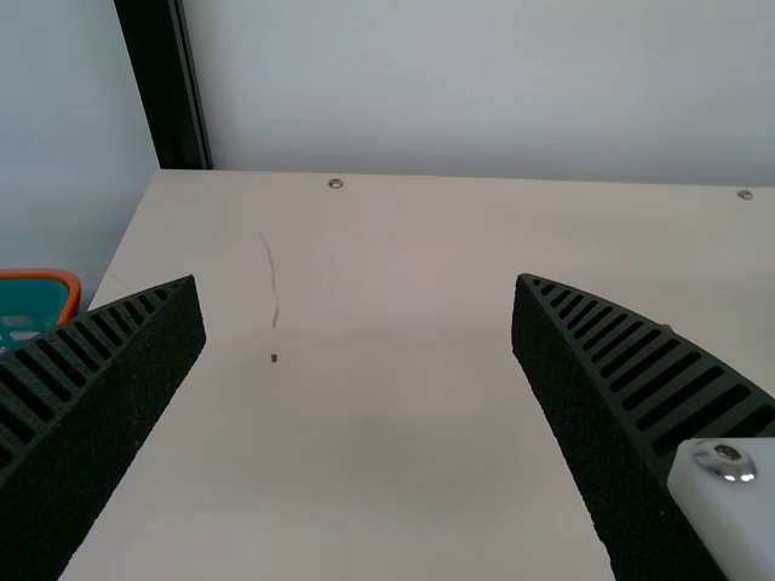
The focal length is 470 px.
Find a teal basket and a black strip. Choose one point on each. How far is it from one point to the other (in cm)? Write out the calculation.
Teal basket: at (30, 301), depth ~ 40.4 cm
Black strip: at (154, 27), depth ~ 36.8 cm
Difference in the image plane ~ 25.1 cm
Depth difference = 40.4 - 36.8 = 3.6 cm
Straight-line distance = sqrt(difference in the image plane**2 + depth difference**2) = sqrt(25.1**2 + 3.6**2) = 25.4 cm
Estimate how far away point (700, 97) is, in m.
0.49
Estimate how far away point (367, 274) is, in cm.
37.1
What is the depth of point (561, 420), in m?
0.10
